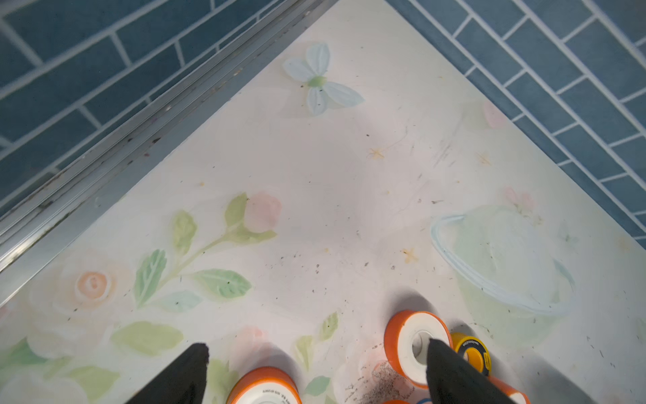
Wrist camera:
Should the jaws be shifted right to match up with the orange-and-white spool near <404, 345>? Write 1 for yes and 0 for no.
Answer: 1
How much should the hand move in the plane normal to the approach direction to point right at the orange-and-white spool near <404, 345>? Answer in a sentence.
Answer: Aligning the claw with the orange-and-white spool near <404, 345> in the end effector's frame takes 9.5 cm to the right and 13.5 cm down.
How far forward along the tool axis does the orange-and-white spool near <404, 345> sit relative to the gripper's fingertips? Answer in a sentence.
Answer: The remaining forward travel before the fingers are even with the orange-and-white spool near <404, 345> is 9.5 cm.
